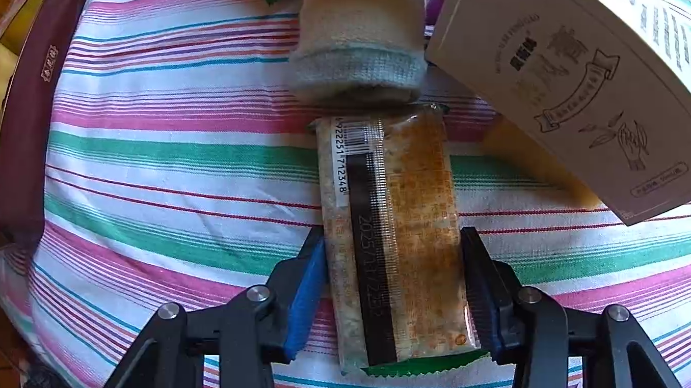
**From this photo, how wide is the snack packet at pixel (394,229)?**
5 cm

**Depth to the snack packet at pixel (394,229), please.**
11 cm

